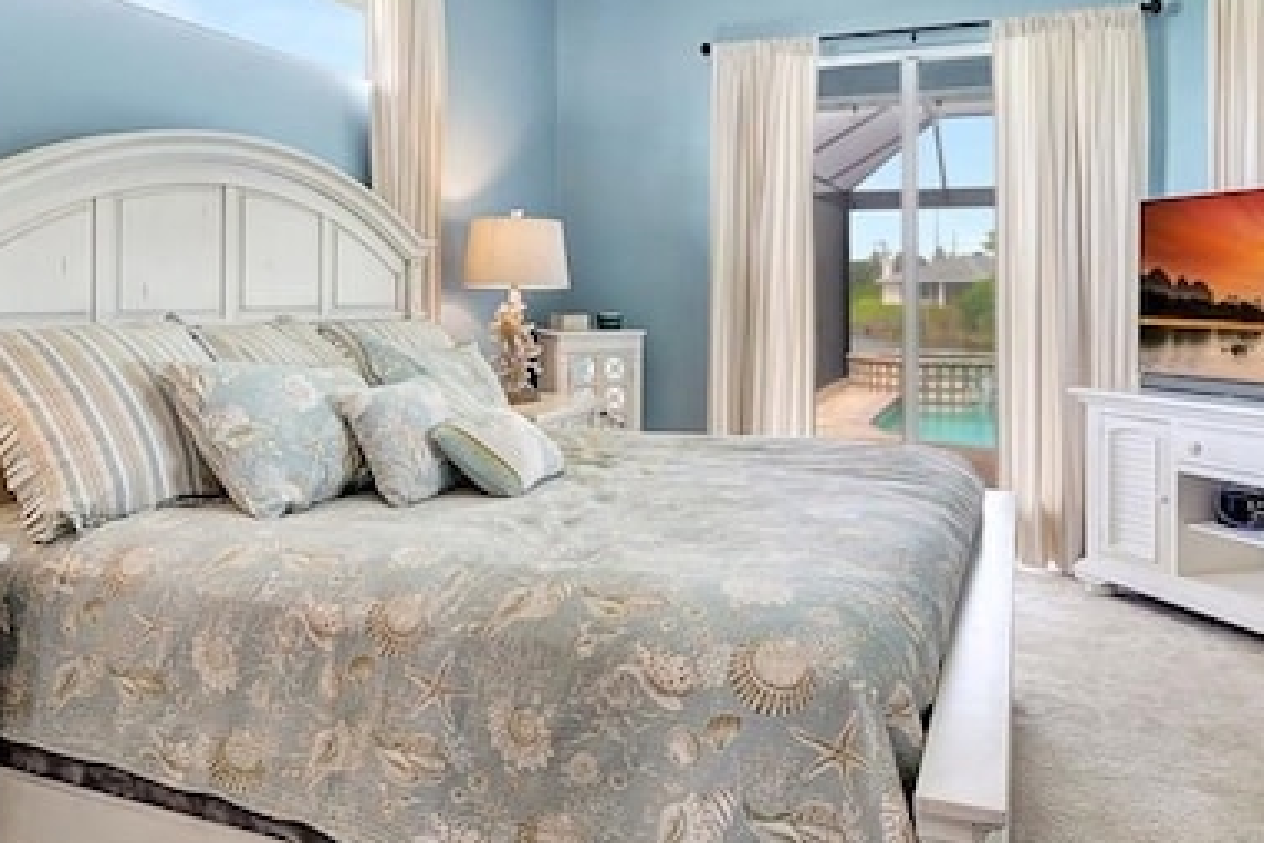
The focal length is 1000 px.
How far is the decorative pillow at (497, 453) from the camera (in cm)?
232.0
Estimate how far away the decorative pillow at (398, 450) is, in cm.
228.3
